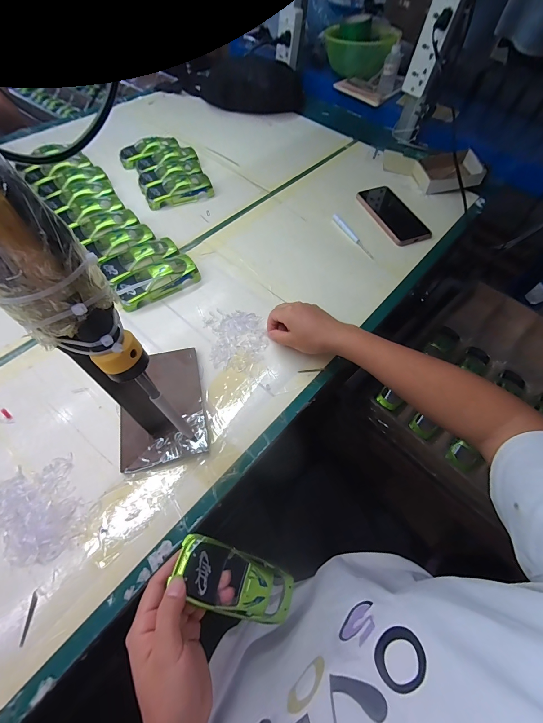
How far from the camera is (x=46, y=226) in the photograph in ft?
0.433

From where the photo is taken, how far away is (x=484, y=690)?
0.158 m

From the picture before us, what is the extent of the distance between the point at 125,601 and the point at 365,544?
1.731 feet

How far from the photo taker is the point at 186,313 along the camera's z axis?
46.4 cm

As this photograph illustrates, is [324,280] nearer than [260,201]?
Yes

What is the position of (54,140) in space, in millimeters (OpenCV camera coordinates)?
(-496, -505, 683)

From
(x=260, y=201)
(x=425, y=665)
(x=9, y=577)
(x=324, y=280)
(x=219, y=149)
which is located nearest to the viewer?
(x=425, y=665)

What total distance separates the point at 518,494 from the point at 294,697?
23.3 centimetres

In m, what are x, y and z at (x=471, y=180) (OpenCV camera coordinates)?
(0.427, -0.386, 0.640)

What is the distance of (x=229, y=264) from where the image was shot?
521 millimetres

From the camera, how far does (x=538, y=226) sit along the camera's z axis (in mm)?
1005

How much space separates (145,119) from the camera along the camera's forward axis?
0.718 metres

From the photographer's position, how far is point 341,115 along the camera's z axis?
0.780 meters

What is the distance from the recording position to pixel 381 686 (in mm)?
182

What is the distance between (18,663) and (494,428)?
0.498m

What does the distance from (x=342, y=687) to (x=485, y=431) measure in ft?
0.854

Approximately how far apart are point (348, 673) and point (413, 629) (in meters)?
0.052

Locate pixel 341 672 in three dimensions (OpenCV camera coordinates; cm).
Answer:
(4.7, 21.0, 20.2)

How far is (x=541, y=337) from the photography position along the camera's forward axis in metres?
0.689

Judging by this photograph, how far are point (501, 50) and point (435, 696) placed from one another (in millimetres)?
2330

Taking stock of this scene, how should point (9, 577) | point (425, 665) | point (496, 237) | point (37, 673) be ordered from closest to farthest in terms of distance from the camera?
point (425, 665)
point (37, 673)
point (9, 577)
point (496, 237)

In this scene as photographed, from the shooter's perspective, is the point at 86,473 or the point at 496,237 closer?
the point at 86,473

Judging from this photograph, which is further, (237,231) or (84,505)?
(237,231)
